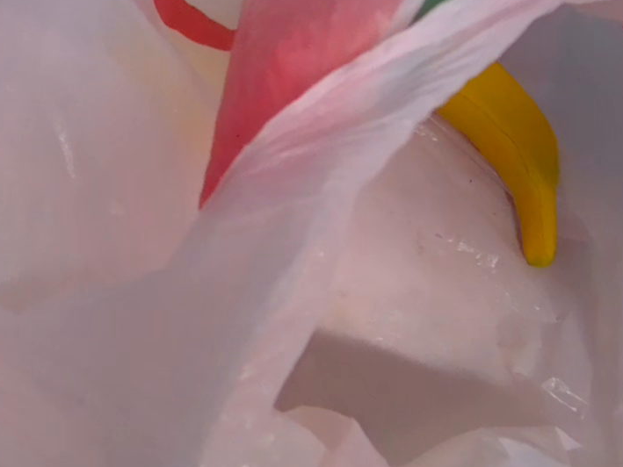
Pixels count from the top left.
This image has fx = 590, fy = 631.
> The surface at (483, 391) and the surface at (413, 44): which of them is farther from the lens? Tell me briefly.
The surface at (483, 391) is deeper.
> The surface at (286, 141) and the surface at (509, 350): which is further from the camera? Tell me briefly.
The surface at (509, 350).
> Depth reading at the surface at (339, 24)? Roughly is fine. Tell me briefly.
Roughly 141 mm from the viewpoint.
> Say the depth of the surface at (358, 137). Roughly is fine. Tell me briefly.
Depth: 135 mm.
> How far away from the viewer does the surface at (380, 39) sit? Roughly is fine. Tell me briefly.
About 137 mm.
